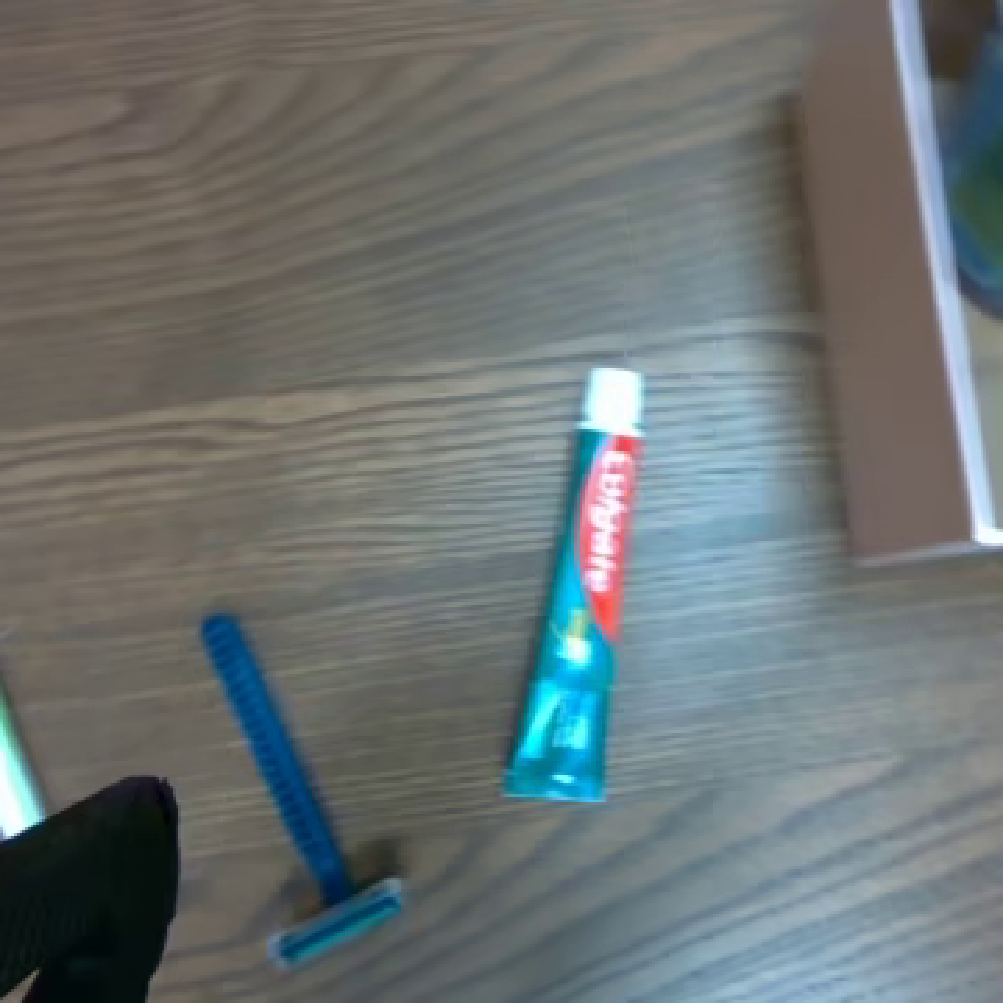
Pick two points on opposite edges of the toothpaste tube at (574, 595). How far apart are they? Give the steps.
Physical size: about 14.4 cm
Opposite edges: (553, 797), (599, 367)
Size in the image = sqrt((599 - 553)^2 + (797 - 367)^2) = 432 px
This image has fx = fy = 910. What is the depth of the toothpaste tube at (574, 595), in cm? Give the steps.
Depth = focal length * physical size / size in the image = 910 * 14.4 / 432 = 30.3 cm
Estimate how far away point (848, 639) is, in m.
0.320
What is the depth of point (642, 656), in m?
0.316
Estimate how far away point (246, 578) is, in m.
0.313
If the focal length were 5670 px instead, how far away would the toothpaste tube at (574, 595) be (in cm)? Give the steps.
Depth = focal length * physical size / size in the image = 5670 * 14.4 / 432 = 189.0 cm
